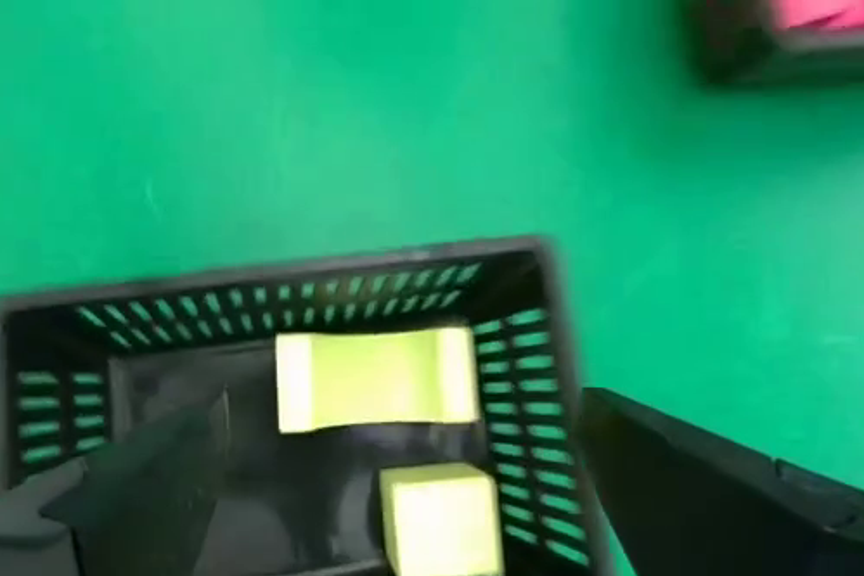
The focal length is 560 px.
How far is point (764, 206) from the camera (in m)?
0.211
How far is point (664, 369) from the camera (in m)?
0.198
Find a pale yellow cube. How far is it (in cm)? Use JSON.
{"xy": [440, 516], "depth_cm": 15.0}
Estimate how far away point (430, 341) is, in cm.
16.5
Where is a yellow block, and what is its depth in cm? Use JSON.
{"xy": [390, 377], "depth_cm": 16.9}
